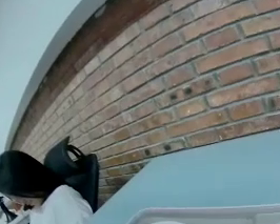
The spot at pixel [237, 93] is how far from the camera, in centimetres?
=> Maybe 45.5 centimetres.
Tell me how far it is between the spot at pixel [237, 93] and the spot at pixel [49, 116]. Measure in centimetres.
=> It's about 117.8 centimetres.
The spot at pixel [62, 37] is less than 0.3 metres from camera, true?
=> no
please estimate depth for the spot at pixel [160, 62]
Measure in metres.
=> 0.591 metres, roughly.
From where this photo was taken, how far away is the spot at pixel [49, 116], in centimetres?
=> Depth: 114.2 centimetres.
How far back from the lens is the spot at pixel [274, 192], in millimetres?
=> Close to 176 millimetres.
